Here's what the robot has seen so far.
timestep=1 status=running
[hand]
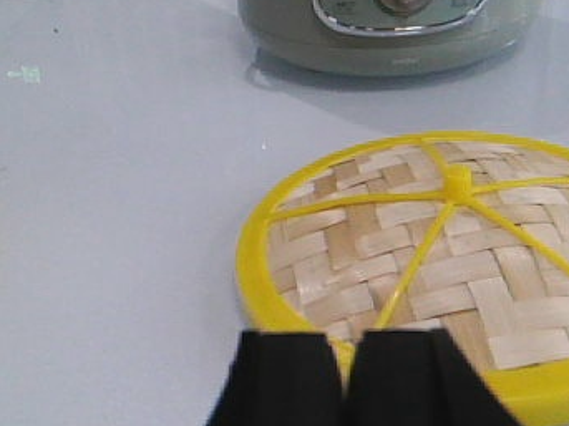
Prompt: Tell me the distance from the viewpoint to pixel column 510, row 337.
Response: 32.6 cm

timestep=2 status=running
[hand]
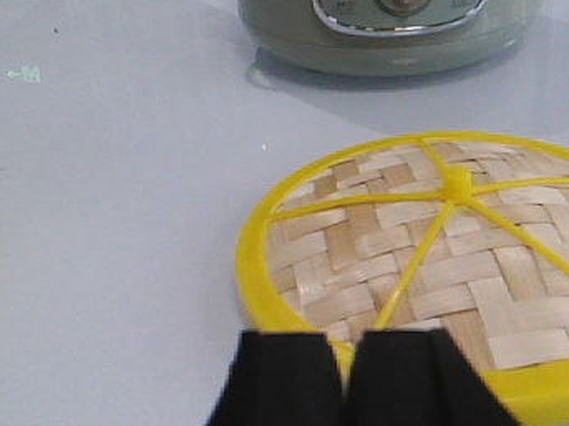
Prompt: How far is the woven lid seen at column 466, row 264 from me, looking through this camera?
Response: 35.4 cm

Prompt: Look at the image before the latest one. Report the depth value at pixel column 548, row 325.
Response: 32.9 cm

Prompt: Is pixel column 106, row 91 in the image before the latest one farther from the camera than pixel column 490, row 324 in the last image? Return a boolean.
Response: True

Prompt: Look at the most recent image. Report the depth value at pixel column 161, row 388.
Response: 35.7 cm

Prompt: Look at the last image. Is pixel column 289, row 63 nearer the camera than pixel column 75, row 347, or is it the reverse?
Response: Pixel column 75, row 347

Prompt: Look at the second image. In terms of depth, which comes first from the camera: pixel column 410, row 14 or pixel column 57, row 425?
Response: Pixel column 57, row 425

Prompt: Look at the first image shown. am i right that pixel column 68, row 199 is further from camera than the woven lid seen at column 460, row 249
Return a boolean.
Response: True

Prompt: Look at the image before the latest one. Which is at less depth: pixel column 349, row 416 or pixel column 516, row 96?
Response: Pixel column 349, row 416

